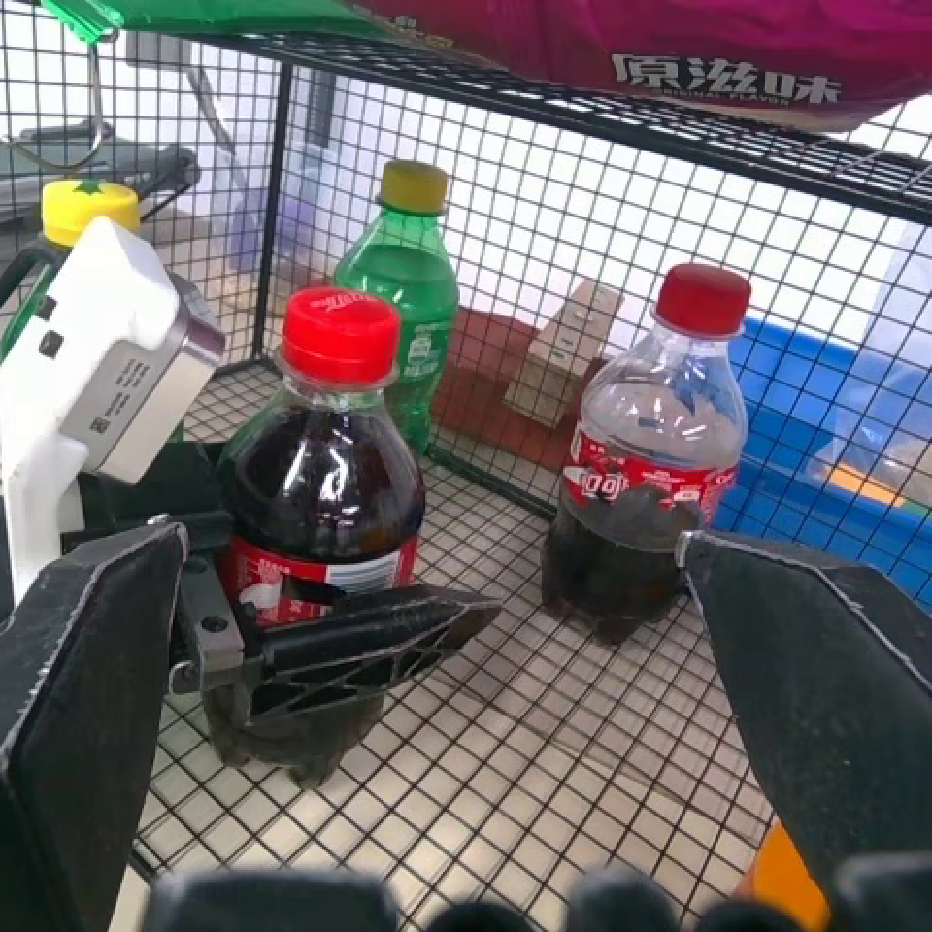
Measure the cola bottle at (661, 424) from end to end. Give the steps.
Actual span ≈ 15.8 cm
Edges: (603, 640), (704, 267)
Apparent span = √((704 − 603)² + (640 − 267)²) = 386 px
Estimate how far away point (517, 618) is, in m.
0.334
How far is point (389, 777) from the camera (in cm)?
25.9
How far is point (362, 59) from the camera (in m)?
0.217
